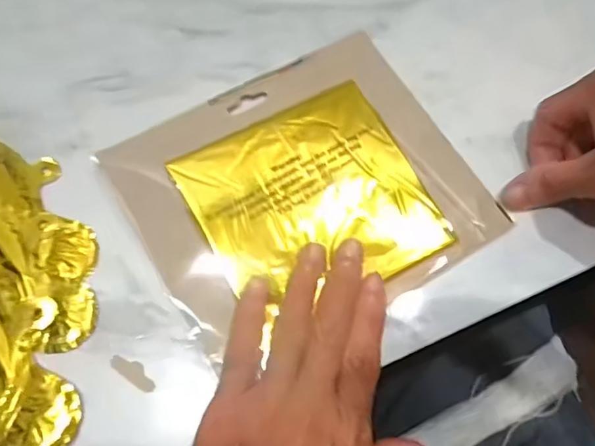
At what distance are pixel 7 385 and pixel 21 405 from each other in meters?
0.014

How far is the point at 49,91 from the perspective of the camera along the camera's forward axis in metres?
0.323

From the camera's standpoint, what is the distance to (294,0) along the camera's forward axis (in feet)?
1.188

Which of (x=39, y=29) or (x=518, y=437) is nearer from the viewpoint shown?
(x=39, y=29)

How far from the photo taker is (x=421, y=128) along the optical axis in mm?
326

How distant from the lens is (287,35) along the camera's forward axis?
1.136ft

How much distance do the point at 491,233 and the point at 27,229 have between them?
0.885 ft

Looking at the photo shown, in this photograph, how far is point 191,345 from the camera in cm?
27.7

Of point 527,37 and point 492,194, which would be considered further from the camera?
point 527,37

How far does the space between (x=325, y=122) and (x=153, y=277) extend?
13.8 centimetres

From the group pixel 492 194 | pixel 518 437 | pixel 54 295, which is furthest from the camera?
pixel 518 437

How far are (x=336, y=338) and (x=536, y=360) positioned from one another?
27.5 centimetres

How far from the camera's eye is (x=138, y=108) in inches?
12.54

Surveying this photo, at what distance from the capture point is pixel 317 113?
1.044 feet

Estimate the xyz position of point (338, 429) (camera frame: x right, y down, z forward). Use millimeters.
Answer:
(20, 99, 245)

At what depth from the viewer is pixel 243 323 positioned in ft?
0.895

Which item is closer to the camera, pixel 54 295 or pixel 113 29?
pixel 54 295

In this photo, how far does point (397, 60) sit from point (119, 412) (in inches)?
10.70

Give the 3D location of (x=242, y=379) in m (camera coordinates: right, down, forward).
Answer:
(-0.028, 0.078, 0.256)

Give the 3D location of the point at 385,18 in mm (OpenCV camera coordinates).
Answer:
(61, -141, 354)

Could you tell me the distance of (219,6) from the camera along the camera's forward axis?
35.7 cm

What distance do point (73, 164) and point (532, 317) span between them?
42.0 centimetres

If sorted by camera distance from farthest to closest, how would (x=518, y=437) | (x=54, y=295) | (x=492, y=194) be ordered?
(x=518, y=437)
(x=492, y=194)
(x=54, y=295)
